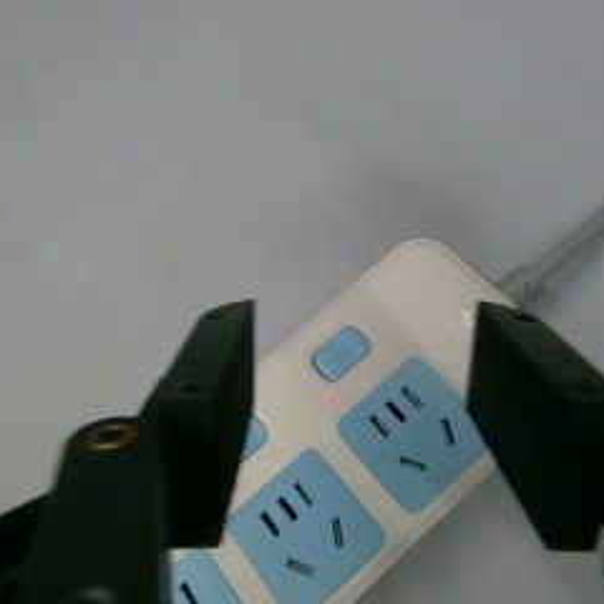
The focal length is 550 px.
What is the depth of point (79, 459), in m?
0.063
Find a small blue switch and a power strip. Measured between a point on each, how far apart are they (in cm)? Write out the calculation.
Small blue switch: at (348, 346), depth ≈ 17.3 cm
Power strip: at (366, 459), depth ≈ 15.9 cm
Gap across the image ≈ 3.2 cm
Depth gap = 17.3 - 15.9 = 1.4 cm
Distance = sqrt(gap across the image^2 + depth gap^2) = sqrt(3.2^2 + 1.4^2) = 3.5 cm
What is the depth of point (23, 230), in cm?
25.3
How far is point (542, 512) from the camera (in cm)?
7.8
